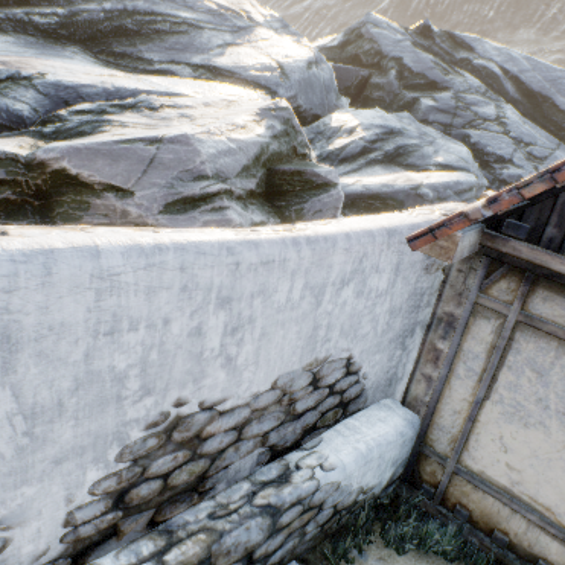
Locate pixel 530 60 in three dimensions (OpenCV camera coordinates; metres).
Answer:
(11.53, -10.35, 22.04)

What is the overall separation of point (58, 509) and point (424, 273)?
3620 mm

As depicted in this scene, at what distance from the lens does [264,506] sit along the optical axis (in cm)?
384

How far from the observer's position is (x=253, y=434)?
4.05 meters

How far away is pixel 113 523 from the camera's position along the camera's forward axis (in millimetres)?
3381

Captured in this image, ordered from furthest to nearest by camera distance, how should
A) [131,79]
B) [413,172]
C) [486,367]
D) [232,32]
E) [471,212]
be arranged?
[232,32] → [413,172] → [131,79] → [486,367] → [471,212]

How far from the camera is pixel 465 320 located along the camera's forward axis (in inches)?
181

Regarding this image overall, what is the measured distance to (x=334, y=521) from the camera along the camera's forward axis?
4.68 m

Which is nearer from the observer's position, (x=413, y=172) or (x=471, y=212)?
(x=471, y=212)

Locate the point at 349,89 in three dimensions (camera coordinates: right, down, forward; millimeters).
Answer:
(2949, -8488, 20930)

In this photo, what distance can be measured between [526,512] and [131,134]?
6.80 metres

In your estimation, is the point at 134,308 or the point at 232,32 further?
the point at 232,32

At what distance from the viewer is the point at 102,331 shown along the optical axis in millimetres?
2677

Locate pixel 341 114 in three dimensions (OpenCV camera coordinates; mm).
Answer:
(2050, -5765, 16434)

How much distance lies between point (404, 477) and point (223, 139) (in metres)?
4.96

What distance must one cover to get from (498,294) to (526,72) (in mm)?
21463

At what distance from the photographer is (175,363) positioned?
314cm

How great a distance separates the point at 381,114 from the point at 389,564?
48.2ft

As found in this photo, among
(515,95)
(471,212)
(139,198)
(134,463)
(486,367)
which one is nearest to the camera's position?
(134,463)

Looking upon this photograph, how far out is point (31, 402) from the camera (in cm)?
257

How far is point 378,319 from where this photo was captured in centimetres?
464

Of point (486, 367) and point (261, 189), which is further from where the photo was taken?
point (261, 189)

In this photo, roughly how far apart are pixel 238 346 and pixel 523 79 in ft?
74.3
